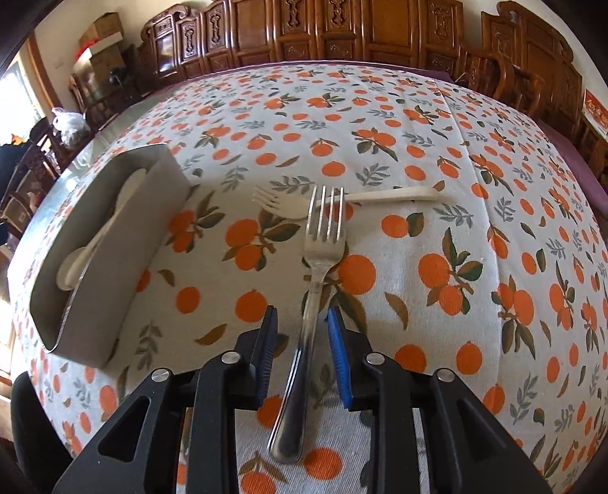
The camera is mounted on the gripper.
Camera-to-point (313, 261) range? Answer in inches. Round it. The estimated depth of point (313, 261) from the camera is 6in.
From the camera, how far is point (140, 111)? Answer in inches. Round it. The z-distance from the camera to point (140, 111) is 19in.
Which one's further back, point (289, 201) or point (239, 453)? Depth comparison of point (289, 201) and point (239, 453): the farther is point (289, 201).
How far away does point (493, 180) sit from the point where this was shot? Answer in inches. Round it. The distance between the lens and point (493, 180) is 7in.
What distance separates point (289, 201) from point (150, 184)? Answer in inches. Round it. The distance of point (289, 201) from point (150, 184) is about 5in.
